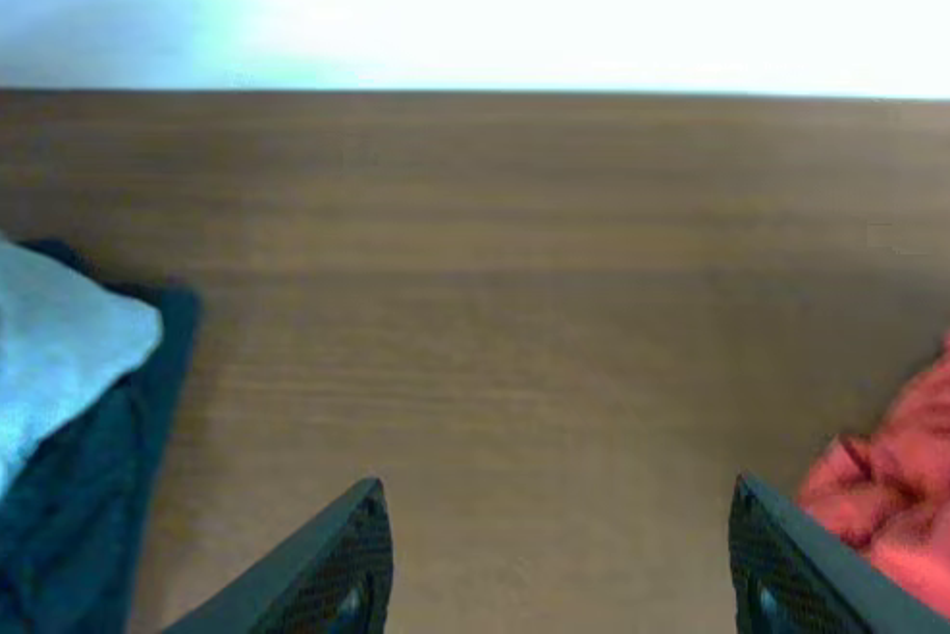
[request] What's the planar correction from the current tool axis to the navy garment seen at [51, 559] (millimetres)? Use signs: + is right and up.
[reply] [-253, -182]
